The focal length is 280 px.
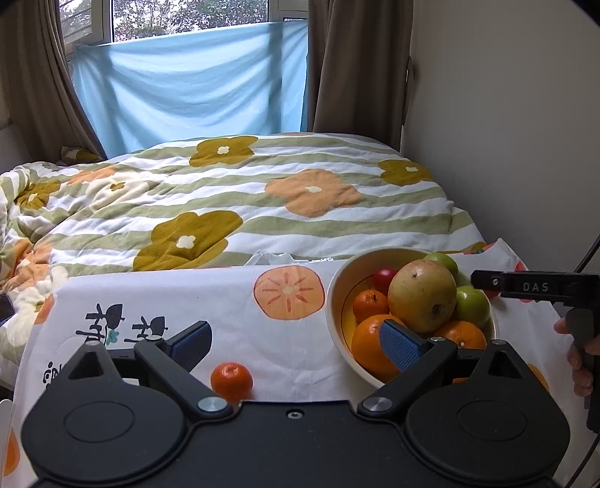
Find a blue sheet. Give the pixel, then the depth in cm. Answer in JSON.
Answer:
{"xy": [195, 94], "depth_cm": 122.6}

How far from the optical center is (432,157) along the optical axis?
1.118m

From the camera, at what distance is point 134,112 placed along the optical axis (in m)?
1.195

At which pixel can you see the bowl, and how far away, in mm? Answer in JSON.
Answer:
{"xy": [338, 300], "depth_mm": 292}

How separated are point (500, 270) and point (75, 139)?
1913 mm

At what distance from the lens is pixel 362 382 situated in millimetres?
246

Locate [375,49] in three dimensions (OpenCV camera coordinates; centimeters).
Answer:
(39.8, -105.2, 105.8)

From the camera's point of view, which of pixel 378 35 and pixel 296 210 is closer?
pixel 296 210

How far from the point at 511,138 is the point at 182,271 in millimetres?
1012

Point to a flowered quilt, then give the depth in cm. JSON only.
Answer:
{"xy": [240, 195], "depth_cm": 81.5}

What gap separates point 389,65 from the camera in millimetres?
1111

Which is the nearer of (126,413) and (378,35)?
(126,413)

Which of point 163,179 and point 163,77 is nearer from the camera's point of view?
point 163,179

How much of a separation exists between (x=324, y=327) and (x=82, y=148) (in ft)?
5.599

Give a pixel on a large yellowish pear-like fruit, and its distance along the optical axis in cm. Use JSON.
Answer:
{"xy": [422, 297], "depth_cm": 23.6}

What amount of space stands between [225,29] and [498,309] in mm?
1561

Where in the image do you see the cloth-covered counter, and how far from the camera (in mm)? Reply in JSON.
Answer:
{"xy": [233, 338], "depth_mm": 279}

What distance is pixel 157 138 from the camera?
132.7 cm

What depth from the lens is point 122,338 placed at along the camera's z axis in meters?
0.265

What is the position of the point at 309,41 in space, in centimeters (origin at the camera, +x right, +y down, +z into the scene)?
(7.1, -106.4, 104.9)

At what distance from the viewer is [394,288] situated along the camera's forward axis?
0.259 m

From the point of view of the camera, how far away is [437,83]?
3.075 feet

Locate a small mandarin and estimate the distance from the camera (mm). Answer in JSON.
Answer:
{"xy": [231, 381], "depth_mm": 218}
